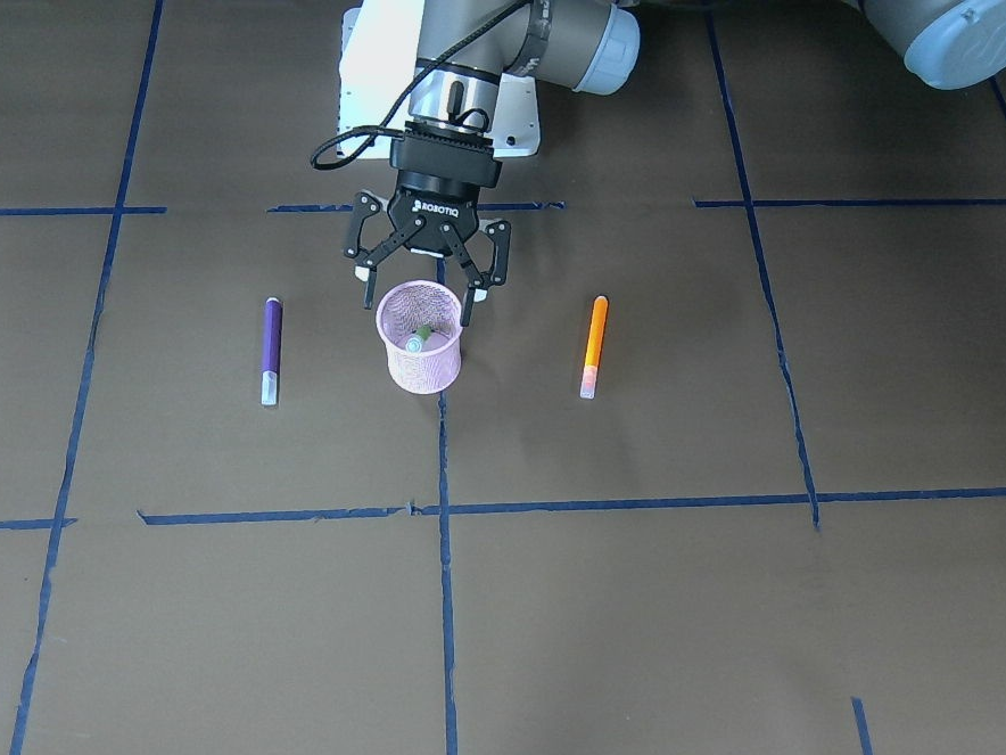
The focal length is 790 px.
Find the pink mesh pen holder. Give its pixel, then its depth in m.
(421, 321), 0.906 m
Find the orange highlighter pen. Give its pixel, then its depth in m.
(599, 323), 0.926 m
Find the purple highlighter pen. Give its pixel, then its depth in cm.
(272, 336), 90.4 cm
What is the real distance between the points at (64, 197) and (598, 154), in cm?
68.0
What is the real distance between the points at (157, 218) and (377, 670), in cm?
61.3
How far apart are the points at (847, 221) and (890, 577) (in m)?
0.465
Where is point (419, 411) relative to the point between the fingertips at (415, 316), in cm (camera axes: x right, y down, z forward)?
-1.1, 9.0, 13.7
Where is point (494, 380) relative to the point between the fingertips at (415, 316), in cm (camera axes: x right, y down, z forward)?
7.4, 5.5, 15.0
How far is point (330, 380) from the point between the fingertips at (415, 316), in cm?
19.1
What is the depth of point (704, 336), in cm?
93.9
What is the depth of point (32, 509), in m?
0.816
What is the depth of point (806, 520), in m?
0.845
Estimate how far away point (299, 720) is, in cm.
74.8
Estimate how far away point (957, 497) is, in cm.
87.3
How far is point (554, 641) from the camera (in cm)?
78.5
